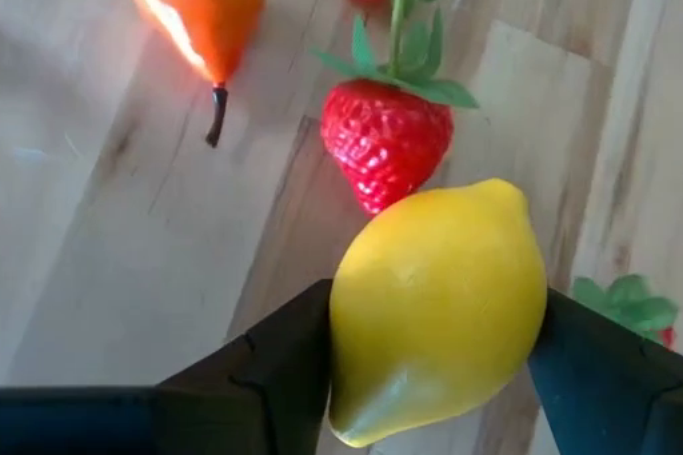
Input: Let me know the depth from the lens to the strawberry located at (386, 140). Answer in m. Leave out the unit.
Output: 0.095
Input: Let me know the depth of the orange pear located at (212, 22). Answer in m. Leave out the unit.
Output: 0.097
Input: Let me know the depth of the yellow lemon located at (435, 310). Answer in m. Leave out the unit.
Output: 0.076
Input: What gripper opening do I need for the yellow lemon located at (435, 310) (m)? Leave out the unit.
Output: 0.043
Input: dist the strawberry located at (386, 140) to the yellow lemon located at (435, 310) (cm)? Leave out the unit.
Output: 4.0
